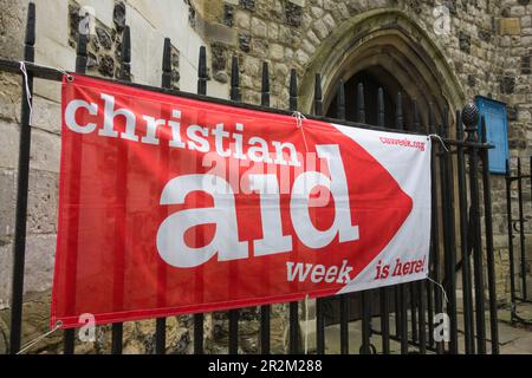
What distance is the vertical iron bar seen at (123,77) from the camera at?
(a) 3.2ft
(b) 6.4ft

(b) 6.4ft

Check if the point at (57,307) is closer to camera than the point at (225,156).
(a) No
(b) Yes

(b) Yes

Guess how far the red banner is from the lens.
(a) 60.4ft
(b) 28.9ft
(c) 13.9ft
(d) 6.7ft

(d) 6.7ft

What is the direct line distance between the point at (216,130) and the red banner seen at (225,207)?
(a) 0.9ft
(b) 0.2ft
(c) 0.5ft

(a) 0.9ft

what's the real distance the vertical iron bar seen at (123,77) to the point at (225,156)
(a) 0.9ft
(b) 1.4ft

(b) 1.4ft

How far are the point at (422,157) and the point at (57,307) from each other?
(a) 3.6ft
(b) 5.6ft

(b) 5.6ft

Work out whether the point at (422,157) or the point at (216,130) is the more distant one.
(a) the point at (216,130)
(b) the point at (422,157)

(b) the point at (422,157)

